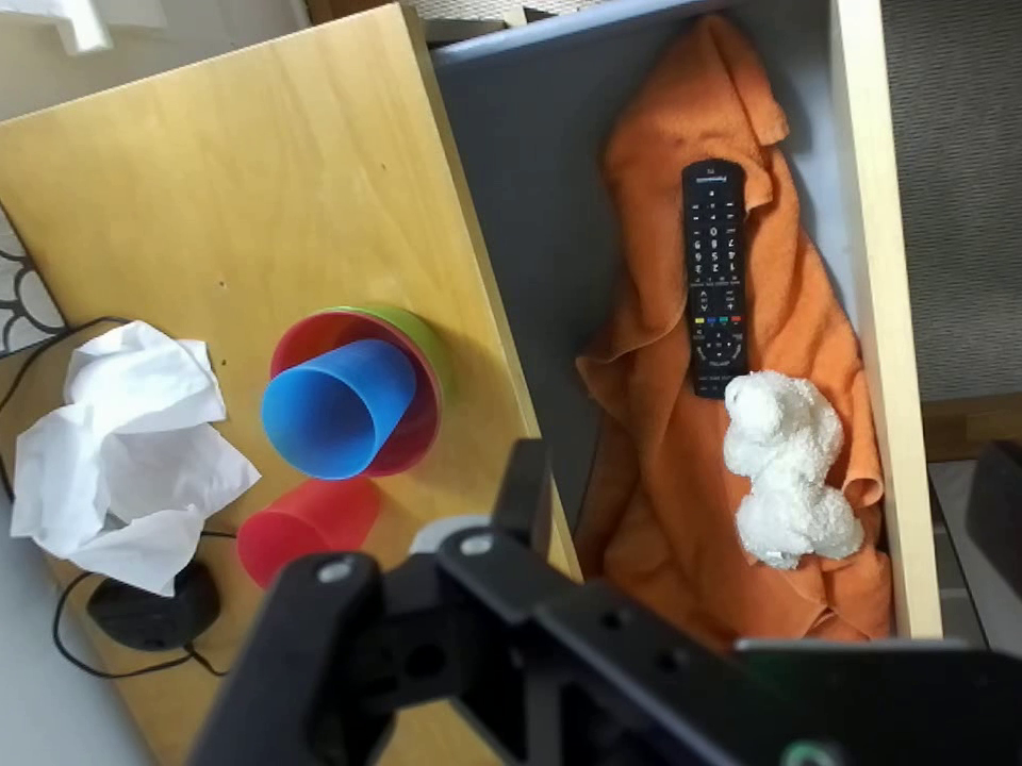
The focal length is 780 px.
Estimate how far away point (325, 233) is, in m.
0.532
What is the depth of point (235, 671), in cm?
8.9
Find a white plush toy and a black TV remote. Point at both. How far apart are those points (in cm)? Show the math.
White plush toy: pixel (781, 443), depth ~ 66.1 cm
Black TV remote: pixel (711, 179), depth ~ 65.1 cm
Offset in the image plane ~ 22.9 cm
Depth offset = 66.1 - 65.1 = 1.0 cm
Straight-line distance = sqrt(offset in the image plane**2 + depth offset**2) = sqrt(22.9**2 + 1.0**2) = 22.9 cm
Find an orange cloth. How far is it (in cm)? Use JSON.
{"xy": [663, 493], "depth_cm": 77.6}
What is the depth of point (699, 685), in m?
0.080
